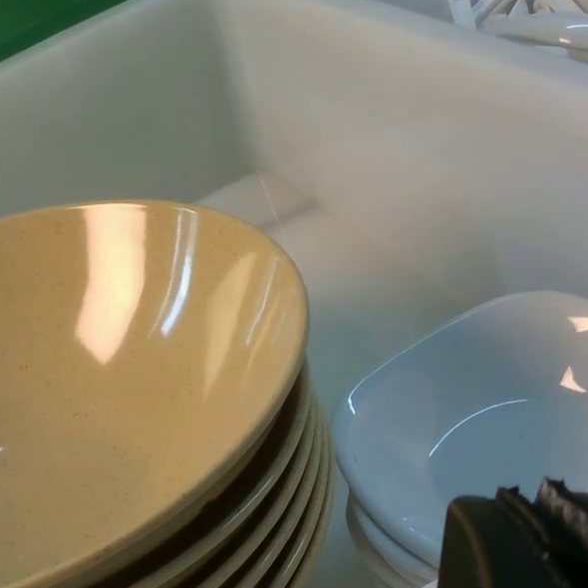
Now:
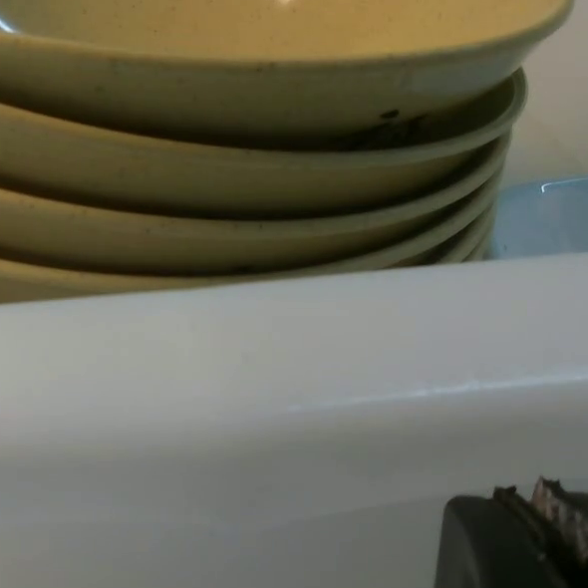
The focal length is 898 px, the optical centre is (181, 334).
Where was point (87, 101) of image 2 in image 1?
out of view
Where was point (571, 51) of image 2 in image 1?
[356, 174]
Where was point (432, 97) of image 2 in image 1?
[208, 492]
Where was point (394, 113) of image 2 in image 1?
[187, 516]
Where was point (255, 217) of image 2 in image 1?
out of view
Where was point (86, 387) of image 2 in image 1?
out of view
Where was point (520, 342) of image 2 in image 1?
out of view
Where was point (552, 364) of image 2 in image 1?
out of view
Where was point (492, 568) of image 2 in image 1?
on the gripper
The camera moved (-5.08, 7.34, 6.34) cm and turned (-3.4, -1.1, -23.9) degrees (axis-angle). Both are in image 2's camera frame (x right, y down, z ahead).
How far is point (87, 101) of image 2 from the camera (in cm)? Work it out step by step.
Same point in image 1: out of view, so can't triangulate
Depth by eye ≈ 15.8 cm
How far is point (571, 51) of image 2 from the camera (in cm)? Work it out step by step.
Same point in image 1: (356, 174)
Lens distortion: small
With the camera's turn undone = (356, 174) rotated by (3.4, 1.1, 23.9) degrees = (437, 209)
Disparity in y = 209 − 51 = 158 px
Pixels from centre = 209 − 334 = -125 px
Depth = (focal length × move down − pixels from centre × move ahead) / disparity = (898 × 7.34 − (-125) × 6.34) / 158 = (6591.32 − (-792.5)) / 158 = 7383.82 / 158 = 46.7 cm
